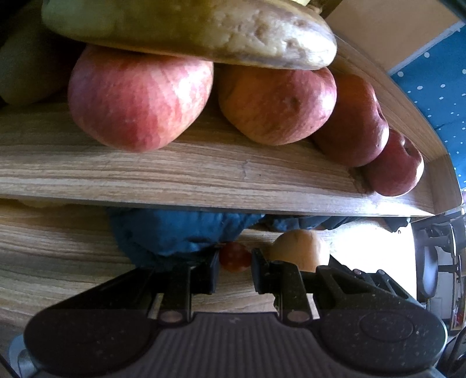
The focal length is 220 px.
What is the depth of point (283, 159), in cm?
13.6
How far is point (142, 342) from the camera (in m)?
0.05
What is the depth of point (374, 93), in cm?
11.9
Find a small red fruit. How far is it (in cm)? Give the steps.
Pixel: (235, 257)
Opposite edges: (235, 241), (235, 272)
Apparent size = 272 - 241 = 31 px
Physical size: about 2.2 cm
Depth = focal length * physical size / apparent size = 220 * 2.2 / 31 = 15.6 cm
